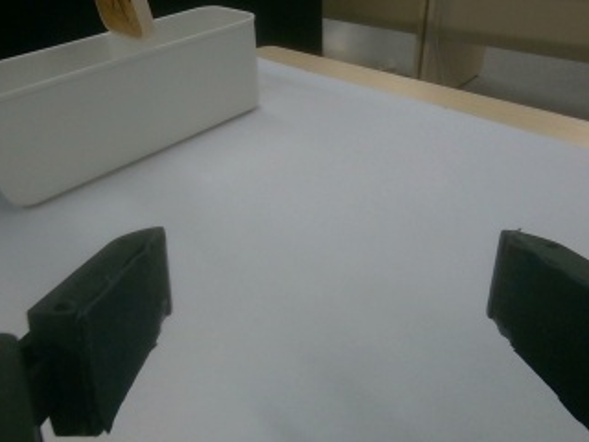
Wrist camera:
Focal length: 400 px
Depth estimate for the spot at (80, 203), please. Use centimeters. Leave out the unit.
33.4
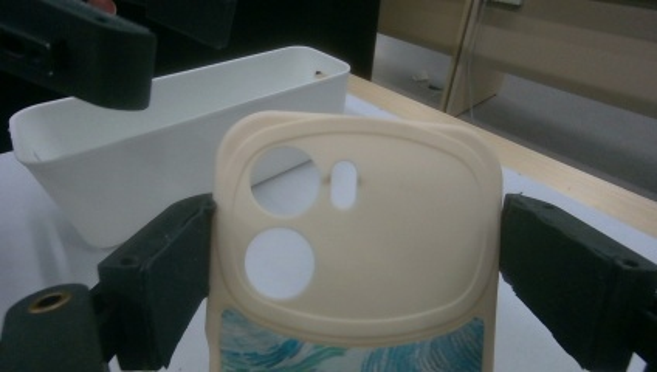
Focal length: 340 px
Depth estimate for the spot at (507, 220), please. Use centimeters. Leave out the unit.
8.2
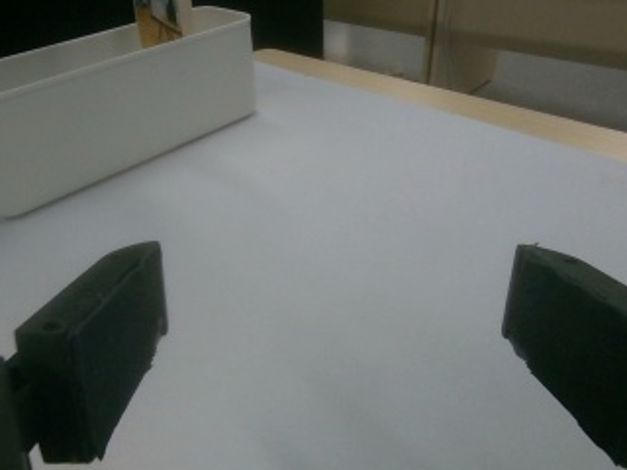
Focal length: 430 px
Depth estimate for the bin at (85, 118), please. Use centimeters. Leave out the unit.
32.6
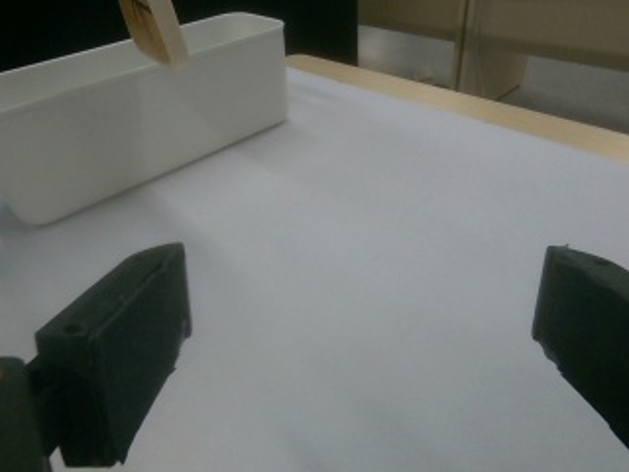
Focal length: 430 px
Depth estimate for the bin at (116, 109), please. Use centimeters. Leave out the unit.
32.9
